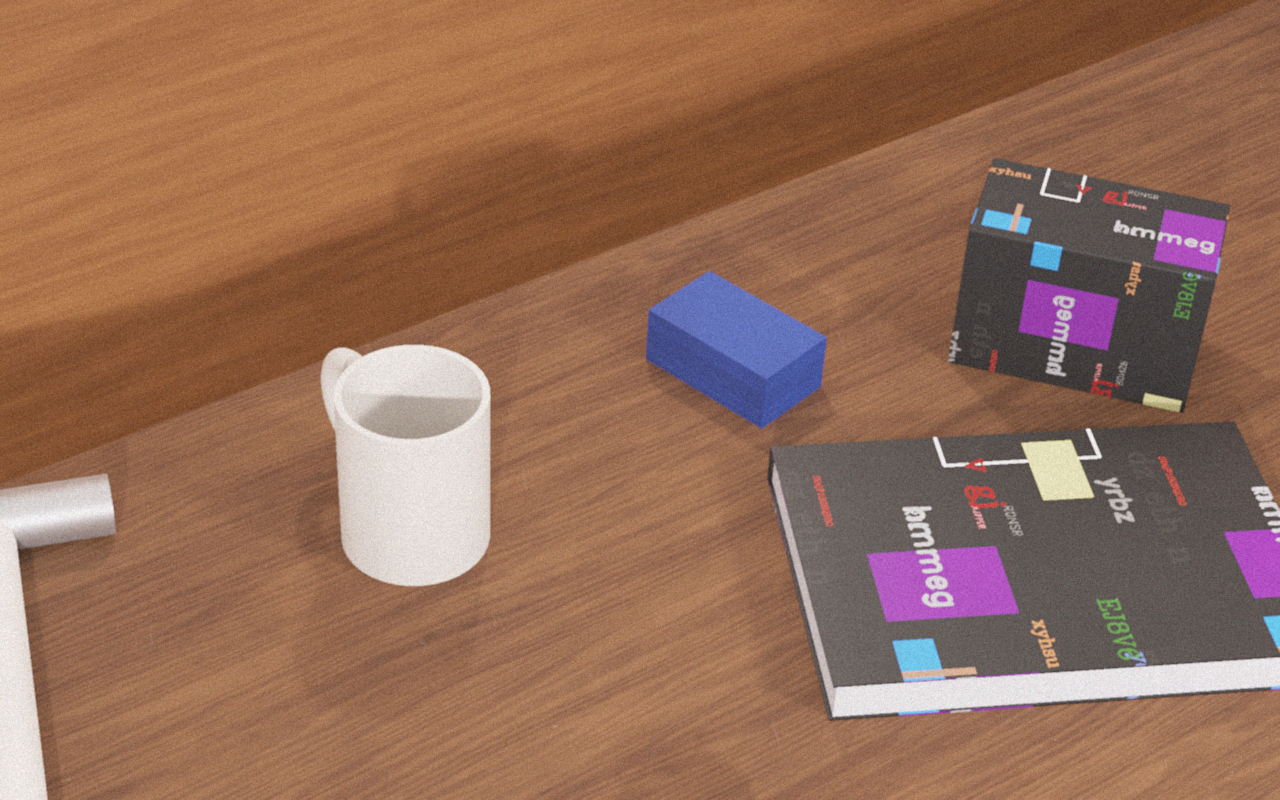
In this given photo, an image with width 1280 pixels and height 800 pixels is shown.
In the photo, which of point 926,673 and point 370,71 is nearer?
point 926,673

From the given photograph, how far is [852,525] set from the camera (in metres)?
1.04

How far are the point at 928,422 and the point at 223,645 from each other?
1.159ft

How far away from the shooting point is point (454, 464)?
99.1 cm

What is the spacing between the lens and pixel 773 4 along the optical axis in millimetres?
1573

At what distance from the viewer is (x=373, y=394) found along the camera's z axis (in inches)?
40.61

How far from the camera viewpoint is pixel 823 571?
3.330ft

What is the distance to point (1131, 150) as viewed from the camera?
4.322ft

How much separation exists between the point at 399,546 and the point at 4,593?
0.543 feet

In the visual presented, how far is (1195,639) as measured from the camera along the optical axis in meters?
0.99

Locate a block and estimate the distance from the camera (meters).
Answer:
[735, 348], 1.116 meters

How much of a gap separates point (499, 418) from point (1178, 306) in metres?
0.32

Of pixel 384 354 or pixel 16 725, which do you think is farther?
pixel 384 354

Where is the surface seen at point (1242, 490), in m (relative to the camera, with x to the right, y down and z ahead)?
(0.273, 0.041, 1.067)

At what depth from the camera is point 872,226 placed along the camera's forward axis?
1.25m

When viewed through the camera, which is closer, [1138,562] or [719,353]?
[1138,562]

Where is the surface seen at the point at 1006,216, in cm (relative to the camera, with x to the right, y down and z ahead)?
(17.4, -8.7, 112.0)

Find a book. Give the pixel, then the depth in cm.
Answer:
[1032, 567], 102.2 cm

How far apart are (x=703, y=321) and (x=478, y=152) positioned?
1.306 ft
